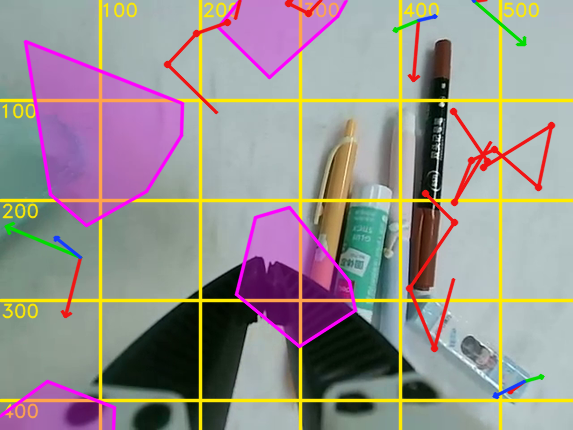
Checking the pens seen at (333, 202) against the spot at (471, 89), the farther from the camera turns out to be the spot at (471, 89).
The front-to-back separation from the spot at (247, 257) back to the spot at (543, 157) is 1.5 inches.
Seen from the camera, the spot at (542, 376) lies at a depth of 9.3 inches.
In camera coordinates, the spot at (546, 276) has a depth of 9.8 inches.
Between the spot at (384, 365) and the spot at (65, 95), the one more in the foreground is the spot at (384, 365).
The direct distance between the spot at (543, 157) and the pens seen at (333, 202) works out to 5.7 inches.
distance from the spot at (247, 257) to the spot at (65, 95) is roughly 5.4 inches
